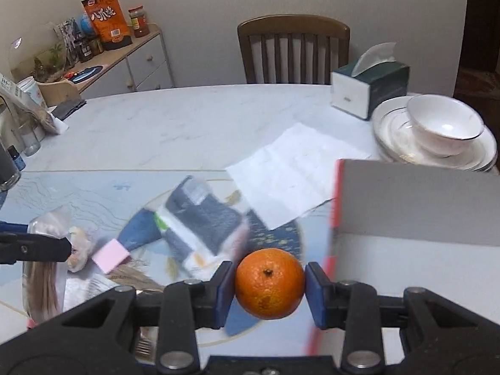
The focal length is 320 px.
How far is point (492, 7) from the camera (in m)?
1.947
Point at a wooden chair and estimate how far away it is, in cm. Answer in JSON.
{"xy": [293, 49], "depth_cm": 119.7}
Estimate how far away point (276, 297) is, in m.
0.128
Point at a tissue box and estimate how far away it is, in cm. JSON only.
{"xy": [368, 89], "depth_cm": 49.6}
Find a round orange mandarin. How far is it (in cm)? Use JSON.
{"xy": [270, 284], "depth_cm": 12.9}
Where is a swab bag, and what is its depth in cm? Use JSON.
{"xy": [42, 287], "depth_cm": 16.3}
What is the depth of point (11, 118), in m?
0.552
